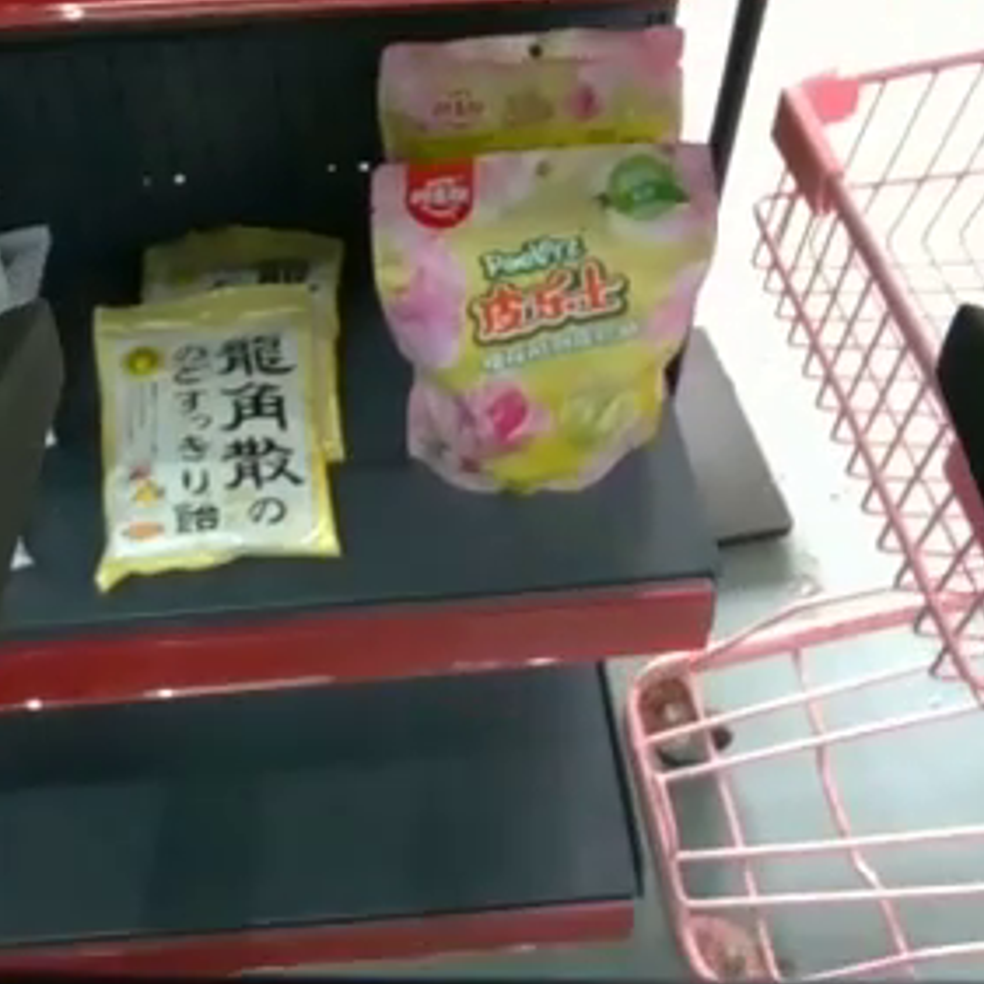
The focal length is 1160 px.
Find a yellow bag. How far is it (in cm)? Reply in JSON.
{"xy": [218, 492], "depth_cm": 63.9}
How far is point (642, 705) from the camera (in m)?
0.987
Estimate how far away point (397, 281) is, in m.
0.574
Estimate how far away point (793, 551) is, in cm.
119.9
